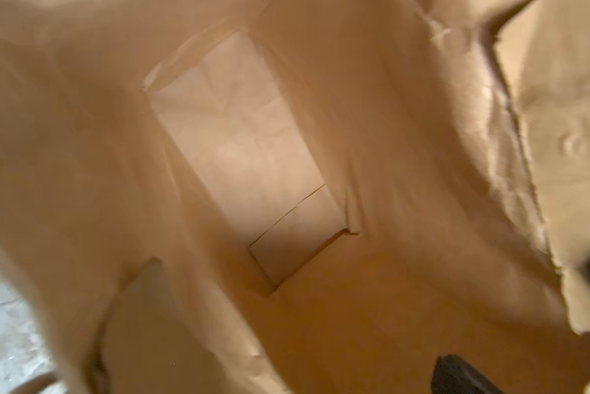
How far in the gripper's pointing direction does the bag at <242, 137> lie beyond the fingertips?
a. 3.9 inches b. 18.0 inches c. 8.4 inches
c

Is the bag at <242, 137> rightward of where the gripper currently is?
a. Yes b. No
b

